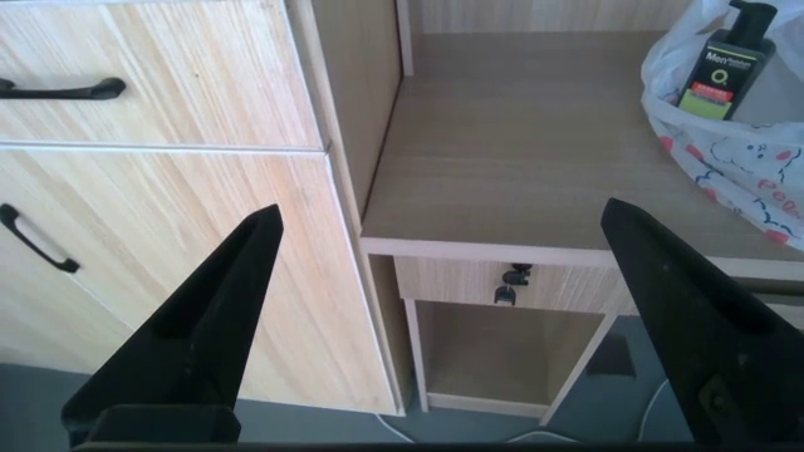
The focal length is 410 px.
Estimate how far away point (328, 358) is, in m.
0.674
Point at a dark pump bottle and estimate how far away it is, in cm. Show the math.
Location: (738, 52)
Endpoints: (706, 45), (756, 75)
Apparent size = sqrt((756 - 706)^2 + (75 - 45)^2) = 58 px
Actual size: about 5.8 cm
Distance from the camera = focal length * actual size / apparent size = 410 * 5.8 / 58 = 41.0 cm
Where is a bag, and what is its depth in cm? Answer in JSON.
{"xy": [738, 155], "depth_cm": 38.2}
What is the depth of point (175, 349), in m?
0.078
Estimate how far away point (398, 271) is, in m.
0.489
